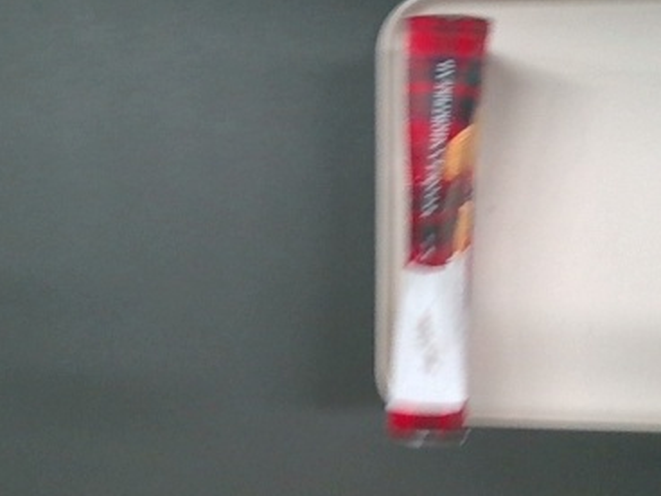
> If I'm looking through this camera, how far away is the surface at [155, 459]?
489 millimeters
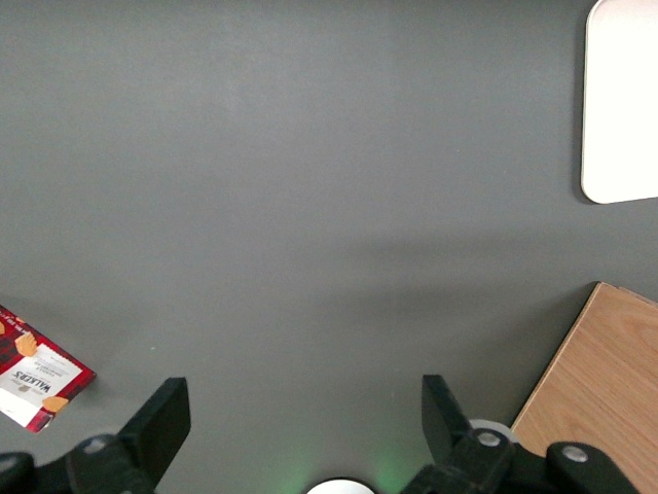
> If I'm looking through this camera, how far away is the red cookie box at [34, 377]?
572 millimeters
